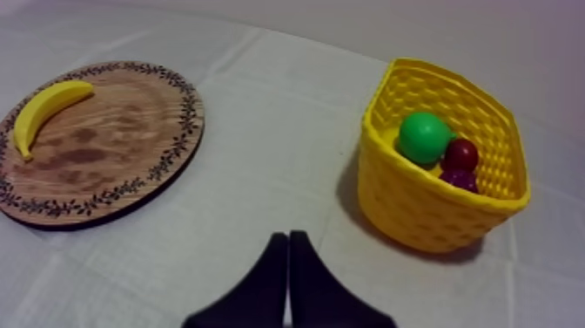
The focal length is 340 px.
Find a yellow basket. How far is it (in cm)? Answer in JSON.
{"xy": [433, 215], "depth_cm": 27.2}
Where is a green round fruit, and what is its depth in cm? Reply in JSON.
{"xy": [425, 136], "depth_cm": 39.1}
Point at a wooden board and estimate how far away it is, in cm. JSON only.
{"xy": [114, 145], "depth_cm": 35.3}
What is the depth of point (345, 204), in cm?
35.6
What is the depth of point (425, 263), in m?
0.319
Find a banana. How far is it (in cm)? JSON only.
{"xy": [65, 92], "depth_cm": 37.1}
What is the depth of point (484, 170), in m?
0.389
